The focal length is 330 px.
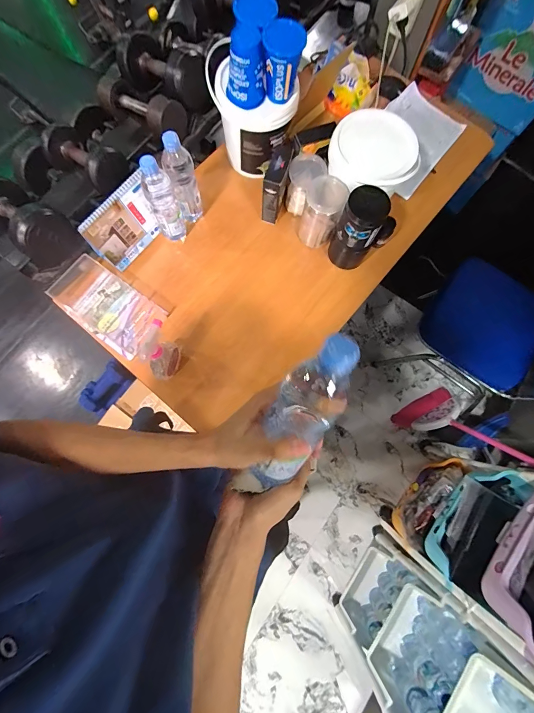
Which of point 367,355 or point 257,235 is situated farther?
point 367,355

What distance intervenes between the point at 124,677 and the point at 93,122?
1.538 metres

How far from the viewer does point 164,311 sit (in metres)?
0.861

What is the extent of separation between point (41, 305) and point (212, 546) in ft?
6.227

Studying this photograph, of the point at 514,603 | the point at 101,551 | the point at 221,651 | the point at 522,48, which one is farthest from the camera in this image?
the point at 522,48

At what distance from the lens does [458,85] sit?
1413 millimetres

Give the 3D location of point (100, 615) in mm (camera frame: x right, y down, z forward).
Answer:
(-127, 197, 253)

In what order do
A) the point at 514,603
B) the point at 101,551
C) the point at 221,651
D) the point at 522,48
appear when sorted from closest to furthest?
the point at 101,551 < the point at 221,651 < the point at 514,603 < the point at 522,48

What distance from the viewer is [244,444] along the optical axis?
364 mm

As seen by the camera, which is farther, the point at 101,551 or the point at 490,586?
the point at 490,586

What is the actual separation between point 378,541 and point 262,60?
1738mm

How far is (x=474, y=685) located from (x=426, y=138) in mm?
1495

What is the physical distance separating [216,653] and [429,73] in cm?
160.9

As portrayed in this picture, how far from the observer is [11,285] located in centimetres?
180.2

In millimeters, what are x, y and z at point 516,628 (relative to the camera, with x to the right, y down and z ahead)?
(532, 579, 707)

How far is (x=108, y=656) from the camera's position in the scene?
0.245 m

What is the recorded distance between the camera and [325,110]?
1.041 metres

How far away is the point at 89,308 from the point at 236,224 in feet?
1.477

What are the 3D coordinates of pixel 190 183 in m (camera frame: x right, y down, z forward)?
(-0.186, -0.418, 0.803)

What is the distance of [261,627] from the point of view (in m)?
1.464

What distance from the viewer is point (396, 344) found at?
69.54 inches

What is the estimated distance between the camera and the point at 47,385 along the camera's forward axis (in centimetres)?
169.7

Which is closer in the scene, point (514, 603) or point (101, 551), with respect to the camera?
point (101, 551)
